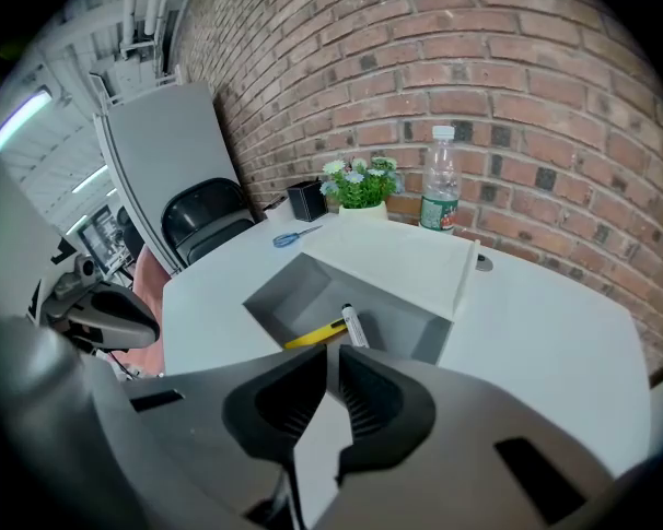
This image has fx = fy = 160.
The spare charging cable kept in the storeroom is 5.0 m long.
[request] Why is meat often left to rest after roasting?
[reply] Resting lets the juices settle back through the meat, so it stays moist when sliced.
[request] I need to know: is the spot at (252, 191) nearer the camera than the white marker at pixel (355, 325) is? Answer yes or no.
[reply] No.
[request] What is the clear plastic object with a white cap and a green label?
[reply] Bottle
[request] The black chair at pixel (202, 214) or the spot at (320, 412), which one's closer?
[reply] The spot at (320, 412).
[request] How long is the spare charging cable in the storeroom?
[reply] The spare charging cable is 5.0 m long.
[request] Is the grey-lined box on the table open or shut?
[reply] It is open
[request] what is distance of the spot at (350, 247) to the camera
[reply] 24.6 cm.
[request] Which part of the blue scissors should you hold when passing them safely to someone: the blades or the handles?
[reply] Blades
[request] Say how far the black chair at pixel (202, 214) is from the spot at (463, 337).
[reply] 96.8 cm.
